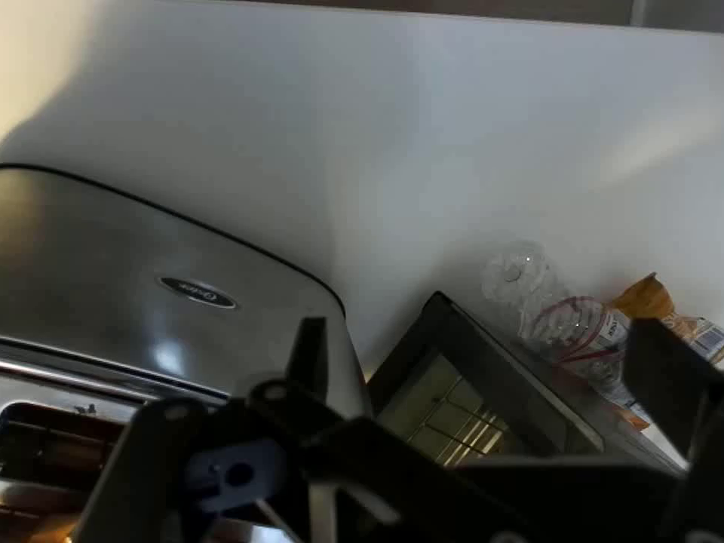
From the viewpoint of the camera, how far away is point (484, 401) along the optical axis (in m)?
0.36

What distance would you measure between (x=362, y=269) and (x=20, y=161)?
0.22m

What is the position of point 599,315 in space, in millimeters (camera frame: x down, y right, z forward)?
(39, 208, 479)

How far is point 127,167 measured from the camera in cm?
34.0

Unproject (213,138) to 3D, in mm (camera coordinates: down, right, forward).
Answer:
(-83, -92, 347)

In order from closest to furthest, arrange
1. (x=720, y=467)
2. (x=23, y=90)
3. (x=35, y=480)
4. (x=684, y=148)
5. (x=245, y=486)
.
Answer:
(x=720, y=467) → (x=245, y=486) → (x=35, y=480) → (x=23, y=90) → (x=684, y=148)

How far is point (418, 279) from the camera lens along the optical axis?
428mm

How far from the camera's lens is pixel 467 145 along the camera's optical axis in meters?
0.39

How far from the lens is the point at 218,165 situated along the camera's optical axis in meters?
0.35

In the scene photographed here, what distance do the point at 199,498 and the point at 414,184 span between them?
0.31m

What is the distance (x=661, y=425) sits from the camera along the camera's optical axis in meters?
0.14

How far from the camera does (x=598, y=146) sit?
1.388 ft

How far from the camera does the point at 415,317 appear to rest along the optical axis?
44.1 cm

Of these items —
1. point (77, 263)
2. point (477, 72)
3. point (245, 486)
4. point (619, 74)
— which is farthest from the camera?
point (619, 74)

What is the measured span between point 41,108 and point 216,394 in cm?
20.5

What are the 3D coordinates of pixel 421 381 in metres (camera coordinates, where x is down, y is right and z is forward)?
(0.082, 0.044, 0.413)

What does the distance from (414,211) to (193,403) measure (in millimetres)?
309

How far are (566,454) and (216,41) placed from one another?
0.31 m

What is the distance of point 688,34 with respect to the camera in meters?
0.40

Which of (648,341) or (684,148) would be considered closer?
(648,341)

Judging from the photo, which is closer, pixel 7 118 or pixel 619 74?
pixel 7 118

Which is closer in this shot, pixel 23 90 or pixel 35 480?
pixel 35 480

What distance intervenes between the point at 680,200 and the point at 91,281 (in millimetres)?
452
